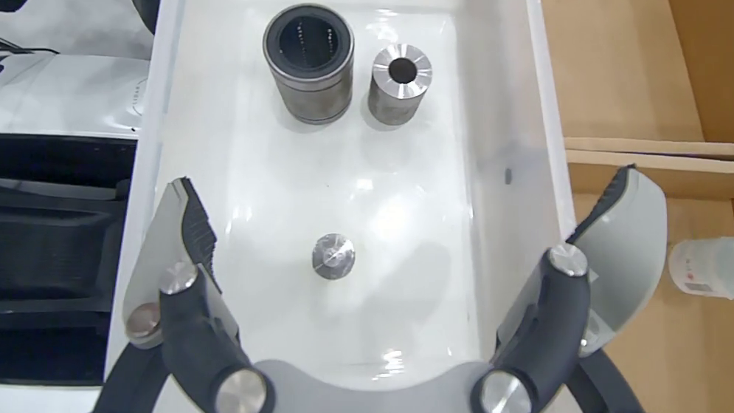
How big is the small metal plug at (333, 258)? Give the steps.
Physical size ≈ 2.5 cm
Edges: (333, 233), (333, 280)
Size in the image = 280 − 233 = 47 px
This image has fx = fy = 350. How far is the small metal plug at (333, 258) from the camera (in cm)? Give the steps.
Depth = focal length × physical size / size in the image = 350 × 2.5 / 47 = 18.6 cm
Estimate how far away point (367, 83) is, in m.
0.28
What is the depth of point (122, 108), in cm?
47.0
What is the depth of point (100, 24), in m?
0.85
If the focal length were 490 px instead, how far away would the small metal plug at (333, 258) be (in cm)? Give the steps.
Depth = focal length × physical size / size in the image = 490 × 2.5 / 47 = 26.1 cm
